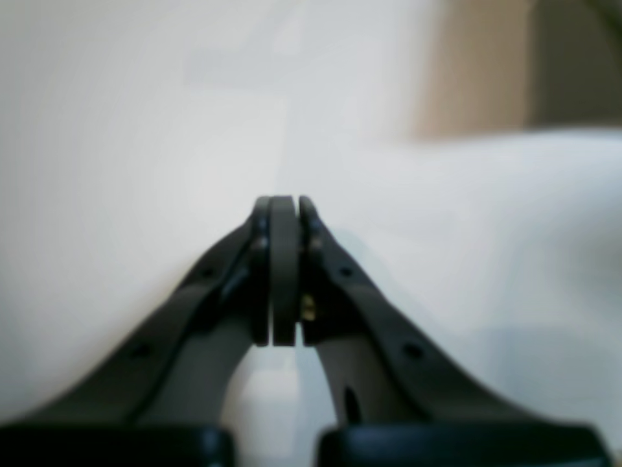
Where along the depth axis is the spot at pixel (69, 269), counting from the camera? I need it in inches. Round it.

Roughly 6 inches from the viewpoint.

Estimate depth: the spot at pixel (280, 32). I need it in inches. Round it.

Estimated at 7 inches.

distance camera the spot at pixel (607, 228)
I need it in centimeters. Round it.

The spot at pixel (607, 228) sits about 15 centimeters away.

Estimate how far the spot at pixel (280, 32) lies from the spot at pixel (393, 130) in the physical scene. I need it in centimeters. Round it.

Estimated: 7 centimeters.

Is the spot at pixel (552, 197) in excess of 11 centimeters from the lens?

Yes

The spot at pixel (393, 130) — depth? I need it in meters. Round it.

I'd say 0.16 meters.

